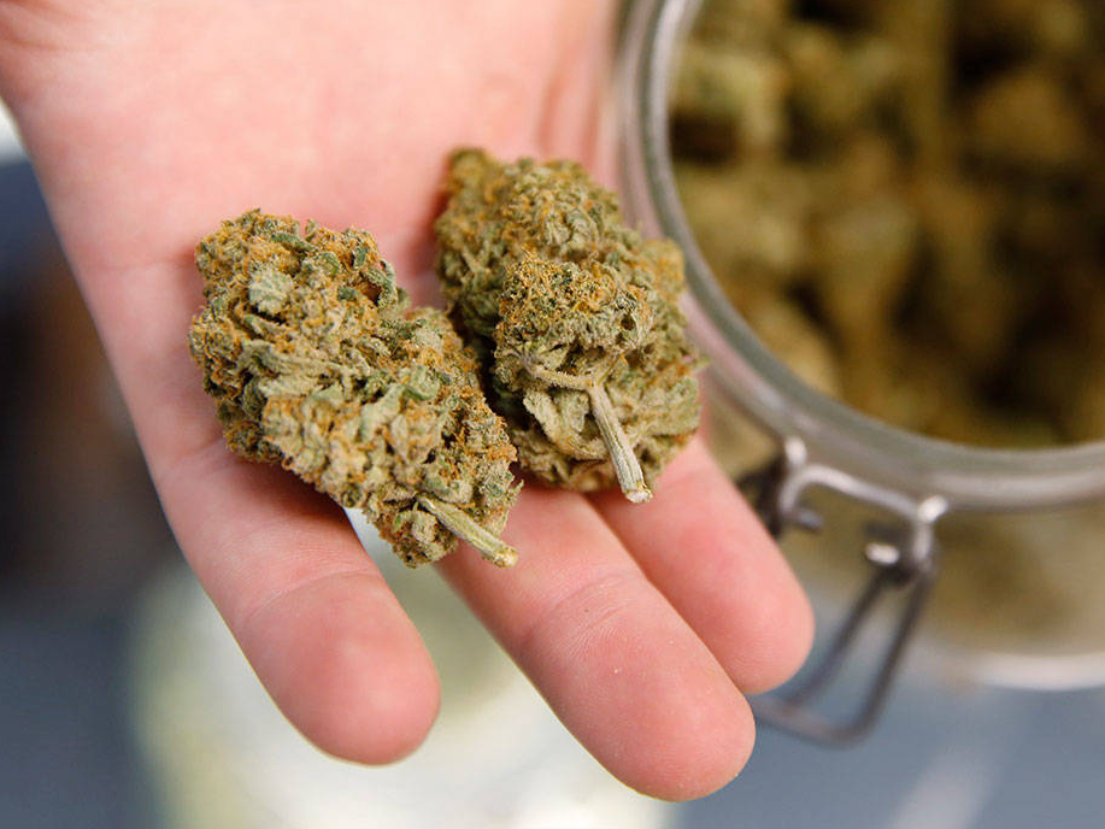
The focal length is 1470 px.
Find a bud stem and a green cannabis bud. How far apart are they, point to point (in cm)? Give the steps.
Bud stem: at (618, 446), depth: about 16.1 cm
Green cannabis bud: at (350, 387), depth: about 15.4 cm
Gap in the image plane: about 2.9 cm
Depth gap = 16.1 - 15.4 = 0.7 cm
Total distance = sqrt(gap in the image plane^2 + depth gap^2) = sqrt(2.9^2 + 0.7^2) = 3.0 cm
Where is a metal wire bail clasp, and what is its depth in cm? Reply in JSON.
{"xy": [889, 576], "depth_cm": 19.5}
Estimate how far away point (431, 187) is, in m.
0.184
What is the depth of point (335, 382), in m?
0.154
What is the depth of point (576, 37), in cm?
21.2
